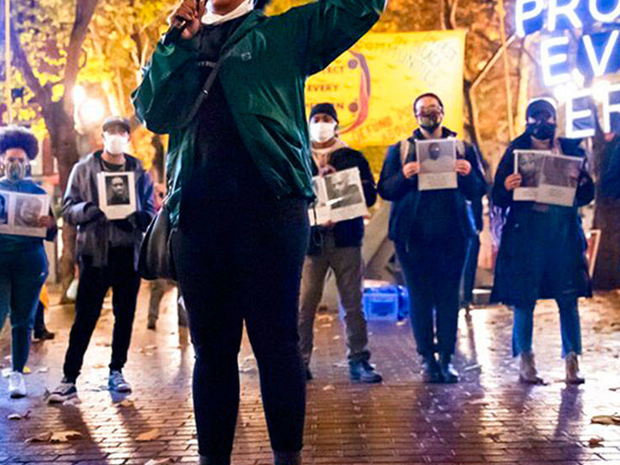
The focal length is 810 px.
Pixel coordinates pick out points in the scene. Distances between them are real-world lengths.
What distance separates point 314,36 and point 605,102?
14.0 metres

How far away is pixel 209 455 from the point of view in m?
3.57

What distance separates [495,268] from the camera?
23.1 ft

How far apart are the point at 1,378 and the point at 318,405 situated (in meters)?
3.57

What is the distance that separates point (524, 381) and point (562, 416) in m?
1.46

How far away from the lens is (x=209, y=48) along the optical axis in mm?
3511

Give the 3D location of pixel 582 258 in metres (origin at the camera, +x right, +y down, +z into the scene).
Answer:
(2.28, 0.21, 6.96)

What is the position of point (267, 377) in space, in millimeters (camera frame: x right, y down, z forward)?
(-185, 624, 3511)

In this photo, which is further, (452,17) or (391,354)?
(452,17)

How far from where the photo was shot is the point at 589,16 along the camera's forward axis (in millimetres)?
15764

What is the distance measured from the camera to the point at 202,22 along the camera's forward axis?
11.7 ft

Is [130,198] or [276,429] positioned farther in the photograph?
[130,198]

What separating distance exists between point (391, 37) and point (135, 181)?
9.61 m

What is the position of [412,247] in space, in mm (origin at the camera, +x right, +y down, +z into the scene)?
(855, 121, 6866)

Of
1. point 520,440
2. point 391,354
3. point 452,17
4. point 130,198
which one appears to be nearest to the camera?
point 520,440

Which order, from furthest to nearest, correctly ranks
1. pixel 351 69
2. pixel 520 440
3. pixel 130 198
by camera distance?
pixel 351 69 > pixel 130 198 > pixel 520 440

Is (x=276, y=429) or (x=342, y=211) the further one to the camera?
(x=342, y=211)

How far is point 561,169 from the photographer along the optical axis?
6847 millimetres

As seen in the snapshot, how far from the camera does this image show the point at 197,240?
3.47 meters

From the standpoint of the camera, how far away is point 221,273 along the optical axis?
348cm

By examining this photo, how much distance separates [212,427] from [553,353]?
6.19 m

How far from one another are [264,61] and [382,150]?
17.8 meters

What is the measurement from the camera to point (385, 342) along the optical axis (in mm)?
10178
